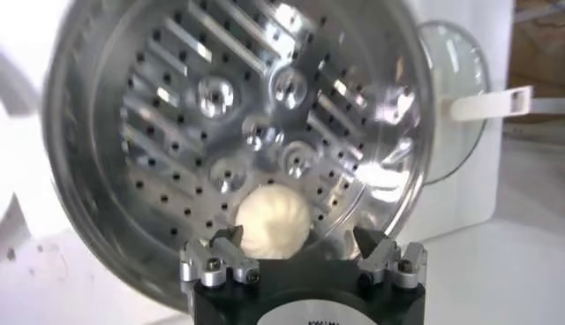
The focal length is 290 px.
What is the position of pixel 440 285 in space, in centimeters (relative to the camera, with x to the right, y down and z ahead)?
(24.7, 19.5, 45.9)

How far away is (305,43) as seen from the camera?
0.28m

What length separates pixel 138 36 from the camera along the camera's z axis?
0.759ft

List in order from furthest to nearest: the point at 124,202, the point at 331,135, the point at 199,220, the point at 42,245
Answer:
the point at 42,245
the point at 331,135
the point at 199,220
the point at 124,202

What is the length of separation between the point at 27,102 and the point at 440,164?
0.66 metres

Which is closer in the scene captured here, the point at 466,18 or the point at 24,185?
the point at 24,185

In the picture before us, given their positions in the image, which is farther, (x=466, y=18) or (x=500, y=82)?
(x=500, y=82)

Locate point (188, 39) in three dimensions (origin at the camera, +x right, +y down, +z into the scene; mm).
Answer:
(-84, -107, 247)

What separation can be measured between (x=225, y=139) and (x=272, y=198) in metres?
0.07

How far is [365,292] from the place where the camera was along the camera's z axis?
5.67 inches

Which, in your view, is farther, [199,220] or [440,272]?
[440,272]

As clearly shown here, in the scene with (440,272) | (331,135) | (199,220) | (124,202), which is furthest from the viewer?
(440,272)

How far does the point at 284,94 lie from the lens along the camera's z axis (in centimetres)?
28.6

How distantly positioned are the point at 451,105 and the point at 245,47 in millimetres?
406

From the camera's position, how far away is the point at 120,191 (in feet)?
0.81

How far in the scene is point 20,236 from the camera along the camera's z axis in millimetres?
358

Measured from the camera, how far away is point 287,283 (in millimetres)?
148

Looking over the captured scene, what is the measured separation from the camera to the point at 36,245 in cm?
36.6

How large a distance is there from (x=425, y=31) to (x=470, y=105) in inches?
6.00

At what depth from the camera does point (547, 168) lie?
858 millimetres

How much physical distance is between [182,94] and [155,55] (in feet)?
0.12

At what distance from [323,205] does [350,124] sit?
9.4 cm

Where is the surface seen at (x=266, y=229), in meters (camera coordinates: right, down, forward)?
(-0.018, 0.060, 0.266)
